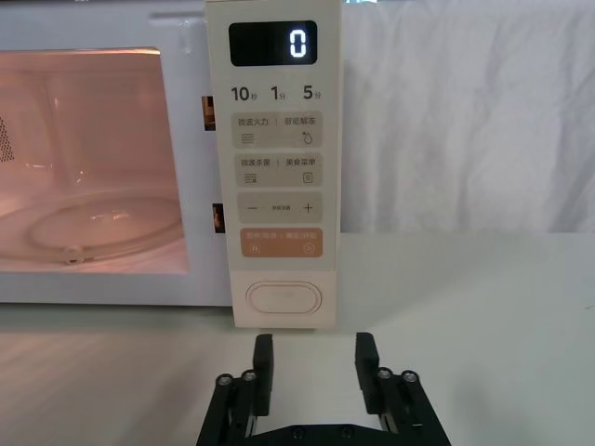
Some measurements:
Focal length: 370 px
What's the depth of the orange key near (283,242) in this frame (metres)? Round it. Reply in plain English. From the lens, the orange key near (283,242) is about 0.26 m away.
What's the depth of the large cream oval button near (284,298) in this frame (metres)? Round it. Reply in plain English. From the lens, the large cream oval button near (284,298) is about 0.28 m away.
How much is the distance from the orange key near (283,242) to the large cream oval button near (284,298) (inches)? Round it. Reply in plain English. Straight-line distance, the orange key near (283,242) to the large cream oval button near (284,298): 2 in.
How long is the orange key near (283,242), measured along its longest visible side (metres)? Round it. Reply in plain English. The estimated length of the orange key near (283,242) is 0.06 m.
